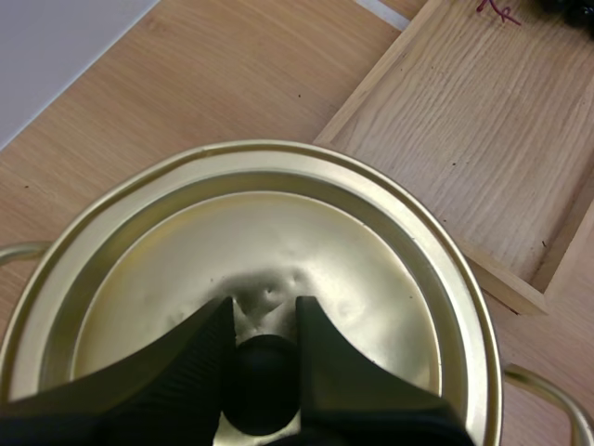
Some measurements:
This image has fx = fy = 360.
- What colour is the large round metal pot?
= Gold
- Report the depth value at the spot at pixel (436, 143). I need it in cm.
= 23
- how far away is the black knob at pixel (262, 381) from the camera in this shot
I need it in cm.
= 11
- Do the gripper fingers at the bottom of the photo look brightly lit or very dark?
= Very dark
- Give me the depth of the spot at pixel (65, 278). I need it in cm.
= 13
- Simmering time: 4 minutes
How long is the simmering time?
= 4 minutes
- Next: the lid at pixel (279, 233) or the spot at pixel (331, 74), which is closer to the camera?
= lid at pixel (279, 233)
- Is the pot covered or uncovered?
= Covered
